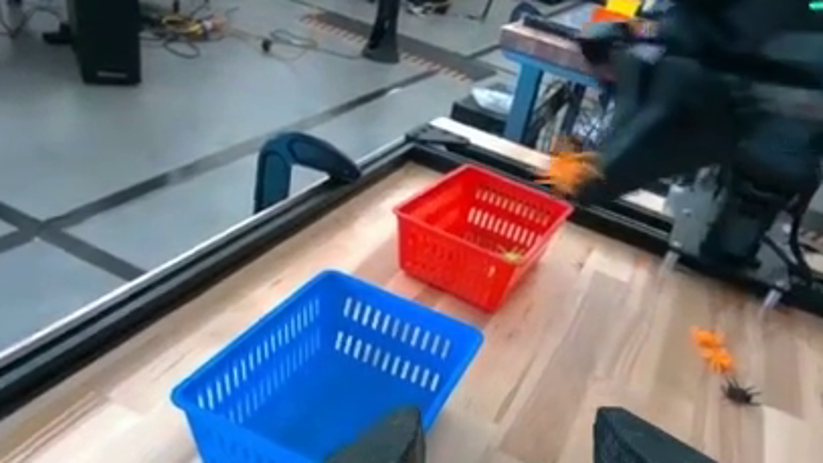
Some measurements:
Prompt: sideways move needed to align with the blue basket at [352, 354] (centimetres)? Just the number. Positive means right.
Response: -8.1

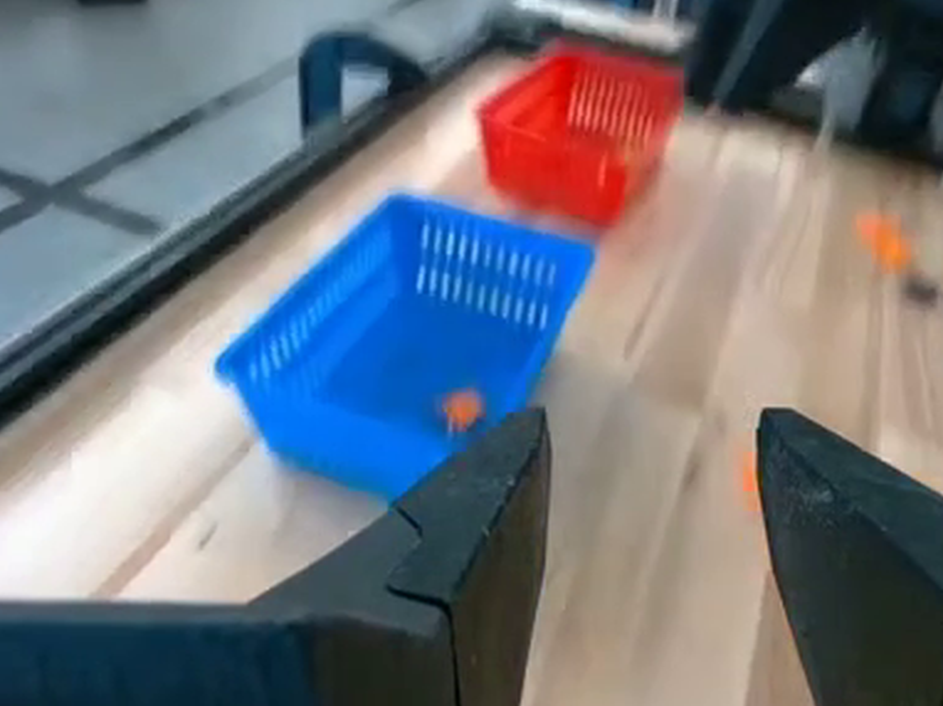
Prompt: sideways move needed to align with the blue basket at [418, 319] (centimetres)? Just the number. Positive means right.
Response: -10.1

